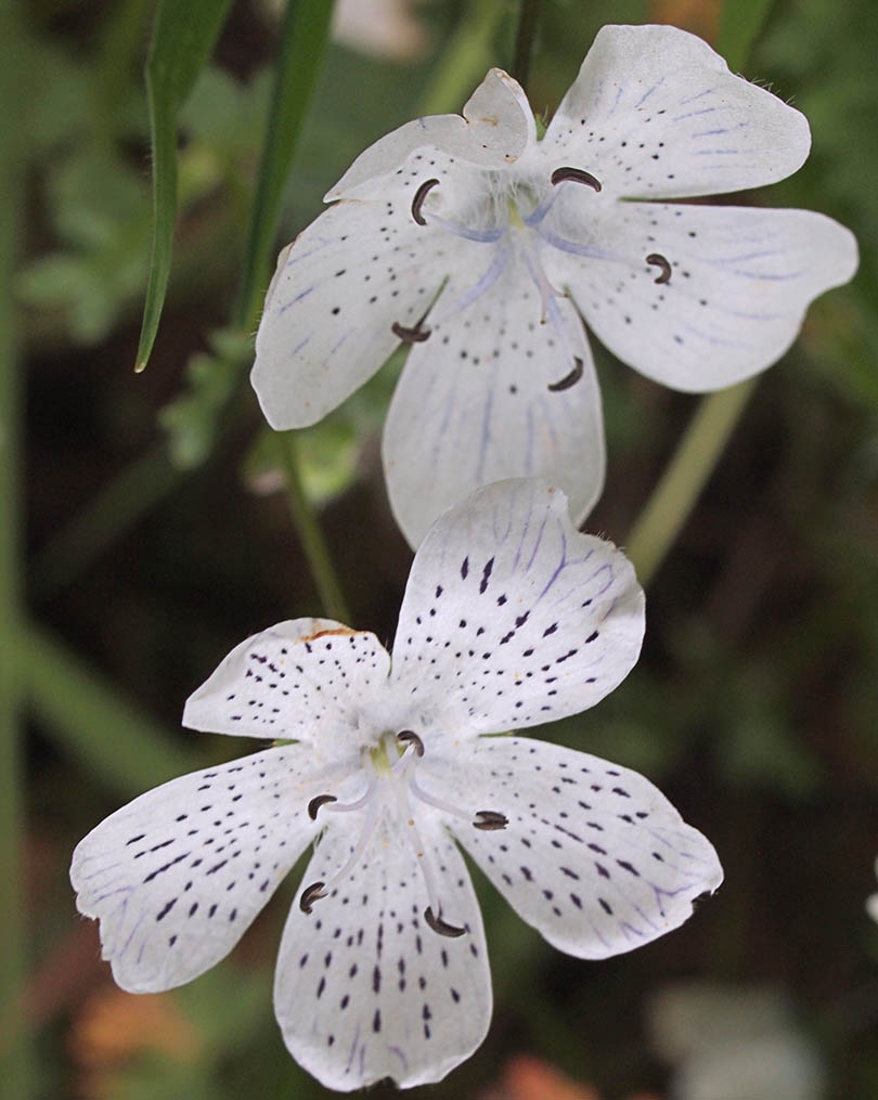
Checking: how far is the white flower located at (410, 802) from the green leaf located at (205, 397)? Use cm.

2.3

need width of the flower petal located at (707, 288)
Use cm.

0.8

